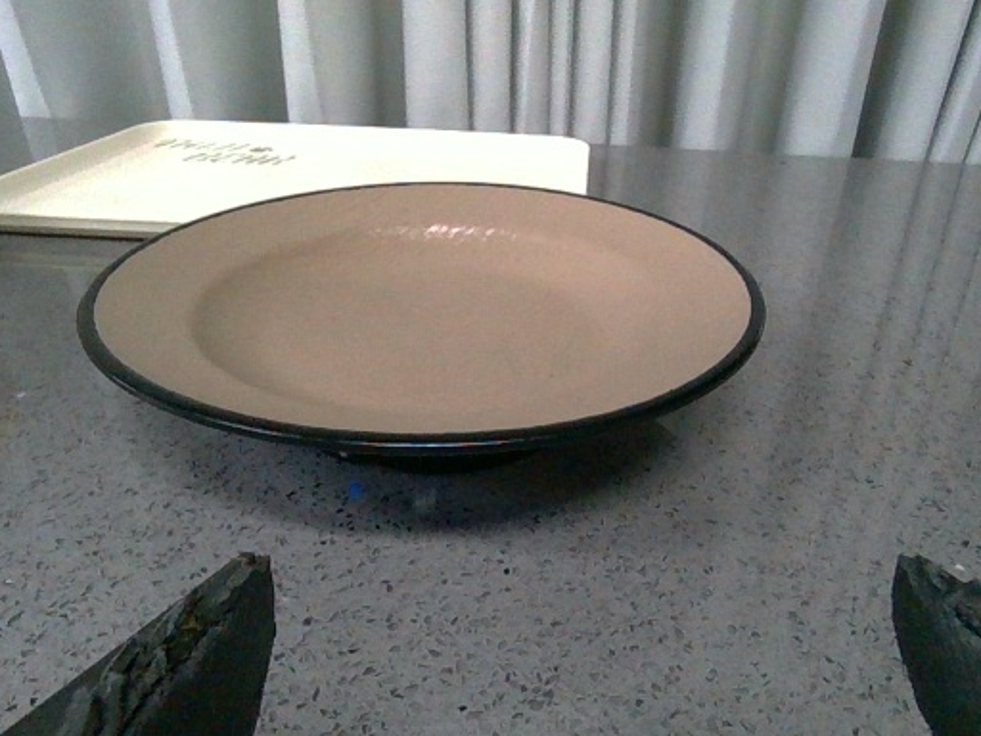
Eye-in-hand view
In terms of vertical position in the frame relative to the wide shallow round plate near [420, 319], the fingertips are further down.
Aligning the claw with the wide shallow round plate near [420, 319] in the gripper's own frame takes 0.042 metres to the left and 0.053 metres down.
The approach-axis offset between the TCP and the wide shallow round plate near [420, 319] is 0.206 metres.
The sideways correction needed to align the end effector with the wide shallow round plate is 0.042 metres to the left.
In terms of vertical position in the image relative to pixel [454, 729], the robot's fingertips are further up.
